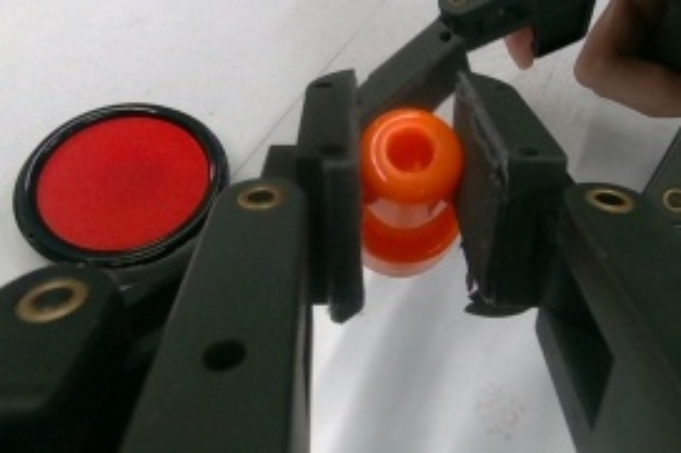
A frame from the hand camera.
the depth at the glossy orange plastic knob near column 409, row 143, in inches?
approx. 4.2in
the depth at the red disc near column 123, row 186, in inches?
approx. 7.2in
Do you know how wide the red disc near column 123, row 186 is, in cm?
approx. 5.4cm
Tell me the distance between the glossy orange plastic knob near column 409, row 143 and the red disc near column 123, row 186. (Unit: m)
approx. 0.118m
